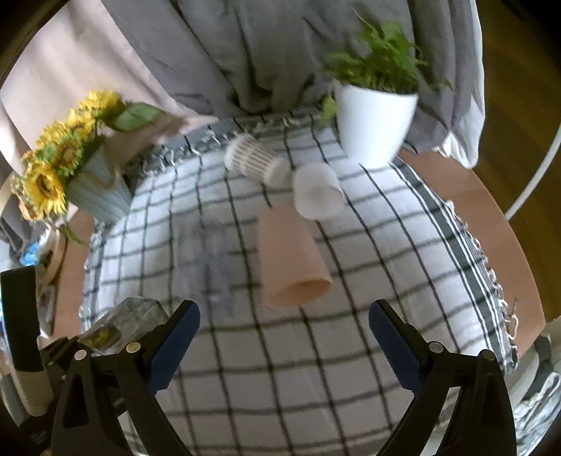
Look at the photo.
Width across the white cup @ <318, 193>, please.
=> 6.1 cm
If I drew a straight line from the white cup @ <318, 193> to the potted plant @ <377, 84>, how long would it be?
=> 20.8 cm
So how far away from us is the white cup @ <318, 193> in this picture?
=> 27.4 cm
